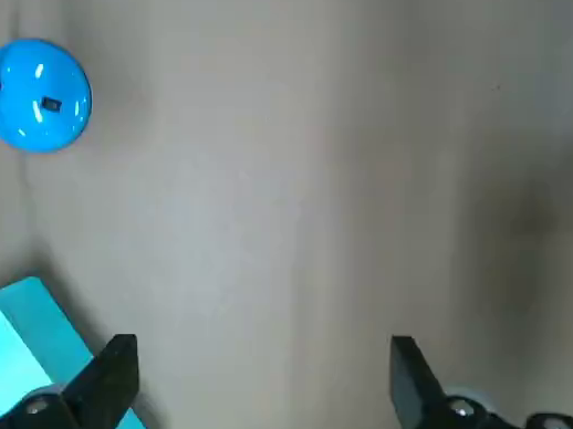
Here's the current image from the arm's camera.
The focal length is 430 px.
Compared with the jaws, is the screw at (554, 426) on the left or the right?
Options: left | right
Answer: right
